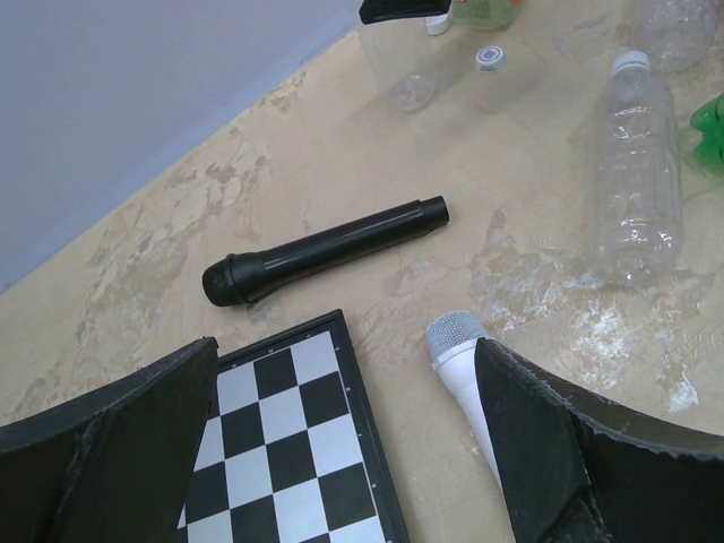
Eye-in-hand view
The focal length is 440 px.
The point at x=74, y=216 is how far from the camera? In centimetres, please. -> roughly 56.7 cm
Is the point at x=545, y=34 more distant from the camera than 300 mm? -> yes
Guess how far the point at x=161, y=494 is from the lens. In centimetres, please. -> roughly 10.7 cm
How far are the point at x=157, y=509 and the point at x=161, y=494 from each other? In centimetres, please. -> roughly 0.3 cm
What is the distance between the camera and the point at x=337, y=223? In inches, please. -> roughly 17.5 in
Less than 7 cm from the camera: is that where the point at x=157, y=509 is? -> no
